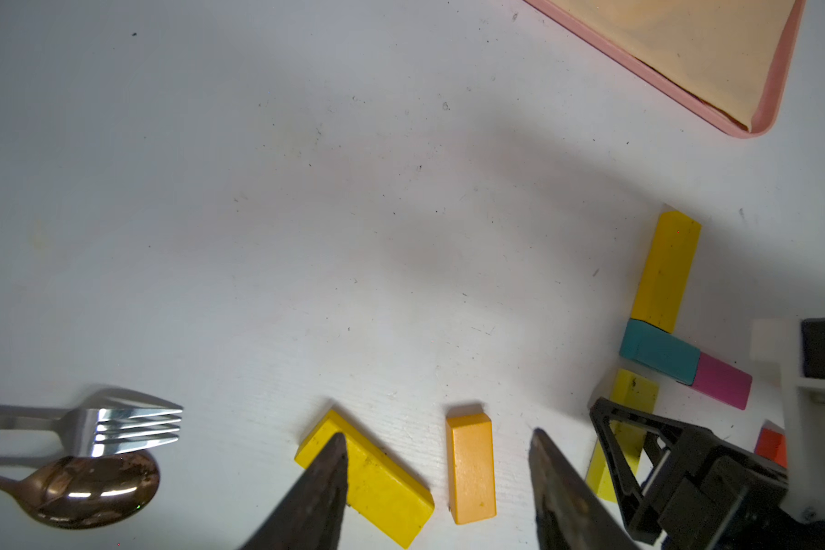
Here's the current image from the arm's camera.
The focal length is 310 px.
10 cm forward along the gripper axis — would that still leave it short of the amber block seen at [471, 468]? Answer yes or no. No.
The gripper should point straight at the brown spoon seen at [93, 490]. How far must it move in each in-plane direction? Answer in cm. Left 18.7 cm, then down 8.9 cm.
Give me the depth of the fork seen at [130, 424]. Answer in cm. Approximately 17.3 cm.
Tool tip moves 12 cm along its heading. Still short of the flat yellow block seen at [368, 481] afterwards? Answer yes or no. No.
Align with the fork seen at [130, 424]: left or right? Left.
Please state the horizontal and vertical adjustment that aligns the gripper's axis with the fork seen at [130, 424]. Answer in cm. Left 17.2 cm, then down 6.3 cm.
